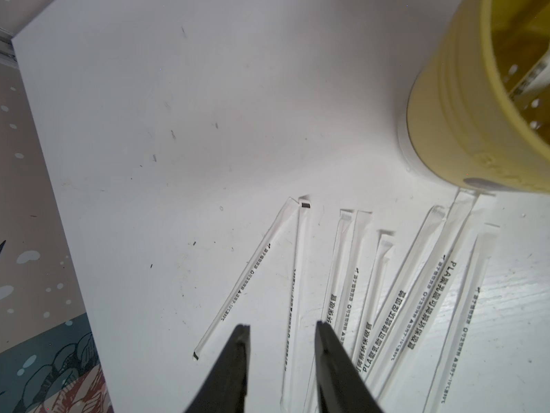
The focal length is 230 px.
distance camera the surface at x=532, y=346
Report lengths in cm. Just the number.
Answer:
19.8
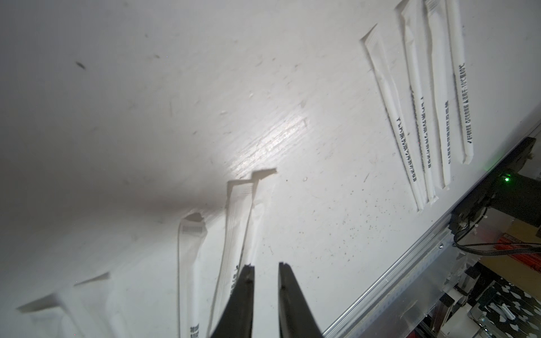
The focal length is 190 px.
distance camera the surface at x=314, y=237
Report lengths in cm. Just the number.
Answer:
16.4
